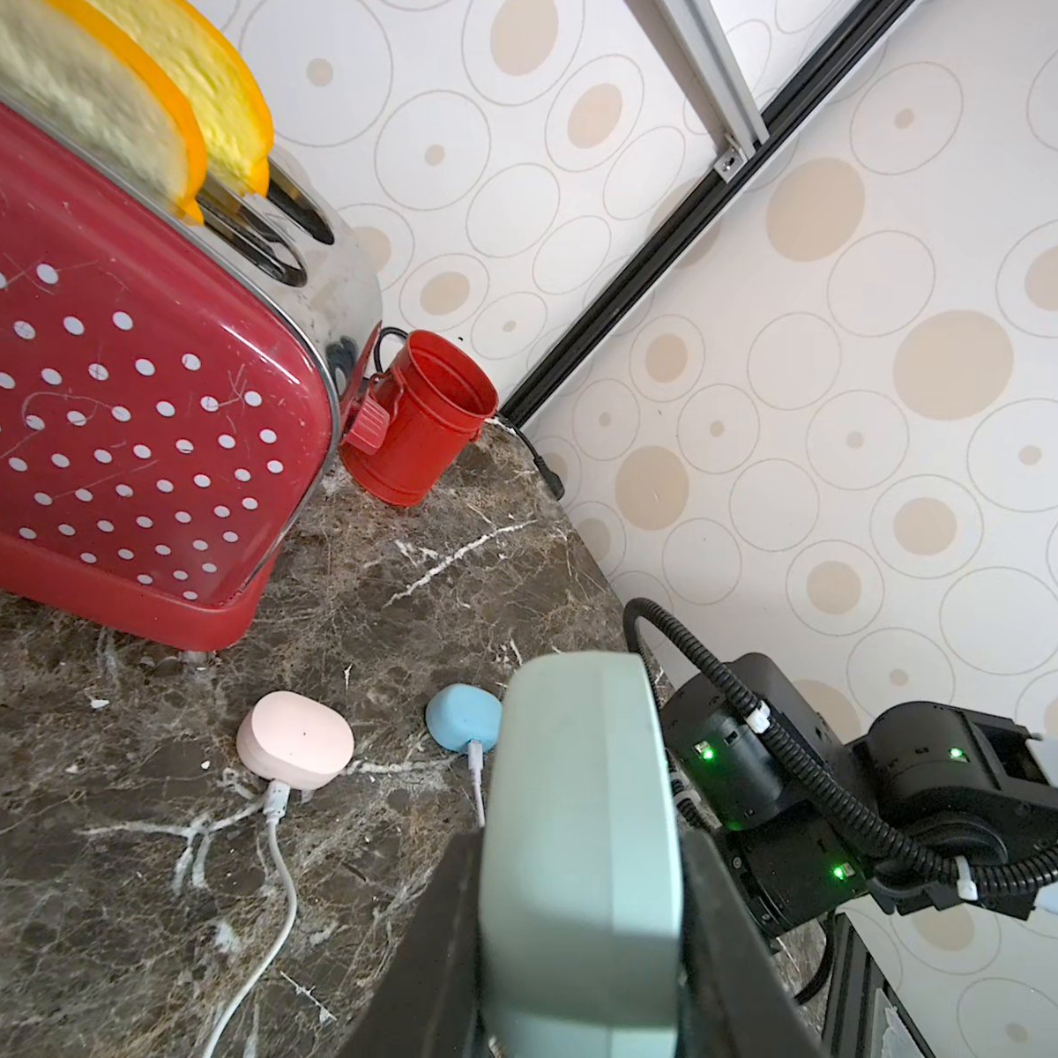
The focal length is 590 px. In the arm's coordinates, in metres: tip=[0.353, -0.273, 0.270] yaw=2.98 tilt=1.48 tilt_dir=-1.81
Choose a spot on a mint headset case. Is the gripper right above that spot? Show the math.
Mint headset case: at (577, 825)
Spot straight below the gripper: below the image
Gap right in the image ≈ -0.014 m
Gap up in the image ≈ -0.007 m (measured in the arm's xy plane; from this camera angle, the point appears above the landing spot)
Image right, in the arm's axes = (cos(yaw), sin(yaw)) = (cos(2.98), sin(2.98)) = (-0.987, 0.161)
Image up, in the arm's axes = (-sin(yaw), cos(yaw)) = (-0.161, -0.987)
Move = gap right × image right + gap up × image up = -0.014 × (-0.987, 0.161) + (-0.007) × (-0.161, -0.987) = (0.015, 0.005) m
Goal = tip + move = (0.353, -0.273) + (0.015, 0.005) = (0.368, -0.268) m
Distance to move = √(0.015² + 0.005²) = 0.016 m
Lined up (within 0.02 m)? 0.016 < 0.02, so yes
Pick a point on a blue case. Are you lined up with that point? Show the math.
Blue case: at (465, 717)
Spot straight below the gripper: below the image
Gap right in the image ≈ 0.104 m
Gap up in the image ≈ 0.226 m
Image right, in the arm's axes = (cos(yaw), sin(yaw)) = (cos(2.98), sin(2.98)) = (-0.987, 0.161)
Image up, in the arm's axes = (-sin(yaw), cos(yaw)) = (-0.161, -0.987)
Move = gap right × image right + gap up × image up = 0.104 × (-0.987, 0.161) + 0.226 × (-0.161, -0.987) = (-0.139, -0.206) m
Goal = tip + move = (0.353, -0.273) + (-0.139, -0.206) = (0.214, -0.479) m
Distance to move = √((-0.139)² + (-0.206)²) = 0.249 m
Lined up (within 0.02 m)? 0.249 ≥ 0.02, so no
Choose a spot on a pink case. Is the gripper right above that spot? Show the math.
Pink case: at (295, 741)
Spot straight below the gripper: below the image
Gap right in the image ≈ 0.004 m
Gap up in the image ≈ 0.155 m
Image right, in the arm's axes = (cos(yaw), sin(yaw)) = (cos(2.98), sin(2.98)) = (-0.987, 0.161)
Image up, in the arm's axes = (-sin(yaw), cos(yaw)) = (-0.161, -0.987)
Move = gap right × image right + gap up × image up = 0.004 × (-0.987, 0.161) + 0.155 × (-0.161, -0.987) = (-0.029, -0.152) m
Goal = tip + move = (0.353, -0.273) + (-0.029, -0.152) = (0.324, -0.425) m
Distance to move = √((-0.029)² + (-0.152)²) = 0.155 m
Lined up (within 0.02 m)? 0.155 ≥ 0.02, so no
